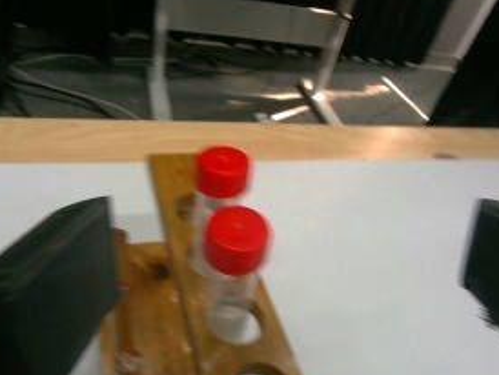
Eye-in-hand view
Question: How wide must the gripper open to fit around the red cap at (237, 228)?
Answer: 1.8cm.

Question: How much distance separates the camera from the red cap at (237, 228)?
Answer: 12.0cm.

